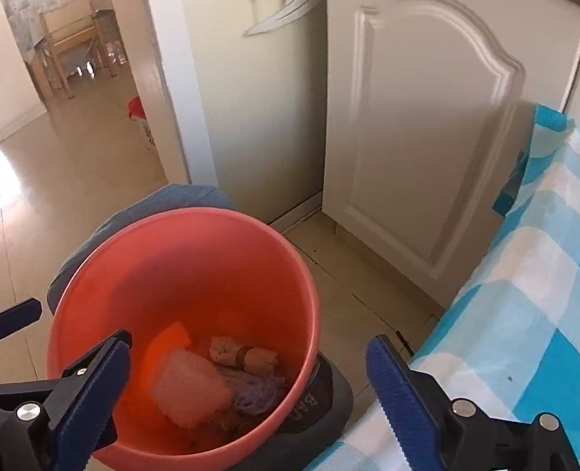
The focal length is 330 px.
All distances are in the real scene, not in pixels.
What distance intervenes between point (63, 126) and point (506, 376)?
2.143 m

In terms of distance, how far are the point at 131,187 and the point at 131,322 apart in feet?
3.131

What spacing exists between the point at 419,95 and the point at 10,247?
4.578 feet

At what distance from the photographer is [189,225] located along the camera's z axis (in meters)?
0.297

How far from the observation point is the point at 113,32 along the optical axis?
1894 mm

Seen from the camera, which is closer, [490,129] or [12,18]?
[490,129]

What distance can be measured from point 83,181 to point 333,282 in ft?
3.560

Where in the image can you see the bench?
(574,337)

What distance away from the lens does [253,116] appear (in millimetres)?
639

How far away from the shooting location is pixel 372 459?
3.87 inches

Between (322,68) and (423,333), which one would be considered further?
(423,333)

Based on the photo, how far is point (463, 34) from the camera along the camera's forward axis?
0.340 metres

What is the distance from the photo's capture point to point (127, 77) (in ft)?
6.320

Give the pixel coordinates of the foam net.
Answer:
[189, 389]

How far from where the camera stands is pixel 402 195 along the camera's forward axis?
60.9 centimetres

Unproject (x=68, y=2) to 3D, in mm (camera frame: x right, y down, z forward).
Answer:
(-1306, -1494, 1344)

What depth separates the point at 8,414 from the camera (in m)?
0.052

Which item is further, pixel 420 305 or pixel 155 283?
pixel 420 305

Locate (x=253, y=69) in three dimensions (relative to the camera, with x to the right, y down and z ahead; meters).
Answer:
(-0.061, -0.311, 0.569)
